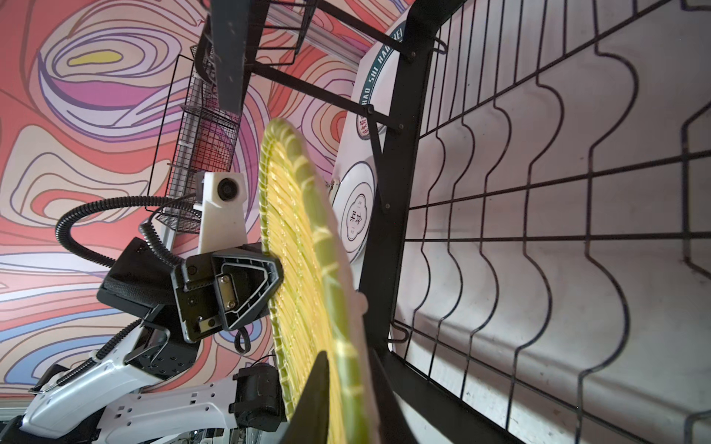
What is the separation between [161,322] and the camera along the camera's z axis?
0.28 meters

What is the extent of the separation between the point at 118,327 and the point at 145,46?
64.9 cm

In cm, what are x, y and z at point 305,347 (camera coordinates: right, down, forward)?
(-2.2, 7.3, 15.4)

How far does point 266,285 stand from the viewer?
19.6cm

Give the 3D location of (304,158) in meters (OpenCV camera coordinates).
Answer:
(-0.012, -0.020, 0.086)

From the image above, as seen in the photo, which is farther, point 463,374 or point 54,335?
point 54,335

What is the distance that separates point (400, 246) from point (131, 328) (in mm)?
356

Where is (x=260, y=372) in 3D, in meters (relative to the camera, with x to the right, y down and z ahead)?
(-0.143, 0.252, 0.444)

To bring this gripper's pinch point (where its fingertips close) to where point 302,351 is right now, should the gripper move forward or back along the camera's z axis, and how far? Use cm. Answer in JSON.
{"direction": "forward", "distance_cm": 6.7}

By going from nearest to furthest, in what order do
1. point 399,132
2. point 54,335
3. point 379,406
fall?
point 379,406
point 399,132
point 54,335

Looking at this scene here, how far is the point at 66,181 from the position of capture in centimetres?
56.2

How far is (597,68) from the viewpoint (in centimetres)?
15.9

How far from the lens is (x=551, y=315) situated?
160 mm

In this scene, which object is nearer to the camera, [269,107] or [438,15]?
[438,15]

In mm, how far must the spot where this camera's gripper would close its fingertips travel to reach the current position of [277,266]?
103

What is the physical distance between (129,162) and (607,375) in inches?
32.56

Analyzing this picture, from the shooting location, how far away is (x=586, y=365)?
143mm

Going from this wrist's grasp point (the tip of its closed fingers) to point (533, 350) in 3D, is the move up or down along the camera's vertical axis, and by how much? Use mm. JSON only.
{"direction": "down", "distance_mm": 31}

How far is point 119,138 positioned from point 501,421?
81.8cm

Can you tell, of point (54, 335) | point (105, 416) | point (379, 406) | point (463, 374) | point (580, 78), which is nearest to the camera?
point (379, 406)

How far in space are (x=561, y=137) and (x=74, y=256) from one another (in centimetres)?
89.1

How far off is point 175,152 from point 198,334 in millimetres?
536

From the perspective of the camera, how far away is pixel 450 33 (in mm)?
310

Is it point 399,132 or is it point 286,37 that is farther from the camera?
point 286,37

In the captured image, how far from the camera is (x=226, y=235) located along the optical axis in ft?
0.81

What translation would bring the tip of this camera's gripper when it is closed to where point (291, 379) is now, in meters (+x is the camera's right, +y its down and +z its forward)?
(-0.036, 0.061, 0.094)

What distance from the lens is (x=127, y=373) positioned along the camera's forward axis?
296 mm
